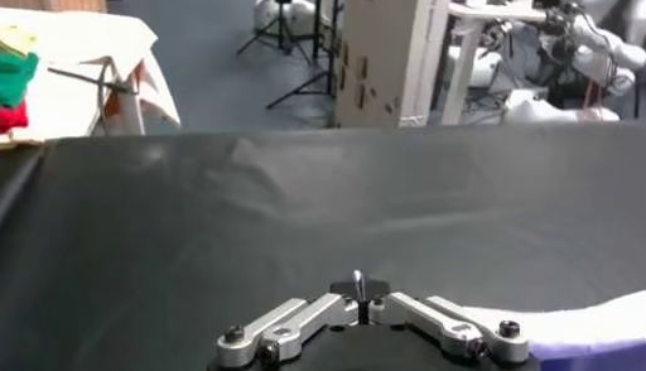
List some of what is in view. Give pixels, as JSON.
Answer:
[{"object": "lavender cloth", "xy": [645, 332]}]

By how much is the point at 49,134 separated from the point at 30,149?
1.84 inches

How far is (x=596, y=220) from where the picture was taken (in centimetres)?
45.3

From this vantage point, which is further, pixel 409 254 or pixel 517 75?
pixel 517 75

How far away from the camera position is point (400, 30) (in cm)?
132.5

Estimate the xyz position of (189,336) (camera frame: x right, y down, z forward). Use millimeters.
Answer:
(-98, 111, 308)

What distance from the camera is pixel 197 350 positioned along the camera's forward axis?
29.9 centimetres

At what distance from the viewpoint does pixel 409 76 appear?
1328 mm

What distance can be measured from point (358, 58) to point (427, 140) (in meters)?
1.216

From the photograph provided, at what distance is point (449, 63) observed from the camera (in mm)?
2828

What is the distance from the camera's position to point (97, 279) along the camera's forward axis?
1.132 ft

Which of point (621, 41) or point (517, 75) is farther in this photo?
point (517, 75)

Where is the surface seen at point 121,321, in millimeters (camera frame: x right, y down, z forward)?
(-151, 102, 315)

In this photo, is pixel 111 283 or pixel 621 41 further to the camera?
pixel 621 41

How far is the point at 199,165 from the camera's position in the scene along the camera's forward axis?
488 millimetres

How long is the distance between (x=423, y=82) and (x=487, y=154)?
0.858m

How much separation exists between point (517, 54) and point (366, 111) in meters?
2.757

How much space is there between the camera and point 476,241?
41.2 cm
